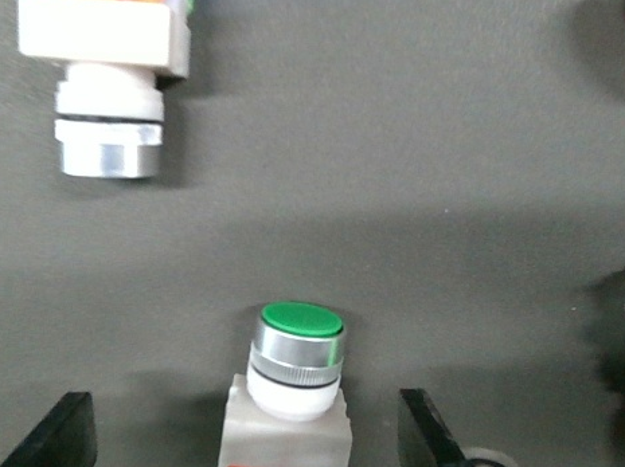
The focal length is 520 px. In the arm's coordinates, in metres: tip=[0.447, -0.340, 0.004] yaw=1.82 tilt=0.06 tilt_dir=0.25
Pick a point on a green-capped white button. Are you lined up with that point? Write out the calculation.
Green-capped white button: at (297, 397)
Going straight down, the gripper lands at: (248, 425)
Offset right in the image ~ 0.015 m
Offset up in the image ~ 0.016 m
Image right, in the arm's axes = (cos(yaw), sin(yaw)) = (cos(1.82), sin(1.82)) = (-0.247, 0.969)
Image up, in the arm's axes = (-sin(yaw), cos(yaw)) = (-0.969, -0.247)
Move = offset right * image right + offset up * image up = 0.015 * (-0.247, 0.969) + 0.016 * (-0.969, -0.247) = (-0.019, 0.011) m
Goal = tip + move = (0.447, -0.340) + (-0.019, 0.011) = (0.428, -0.329) m
Length of the move = sqrt((-0.019)**2 + 0.011**2) = 0.022 m
Lined up (within 0.02 m)? 0.022 >= 0.02, so no
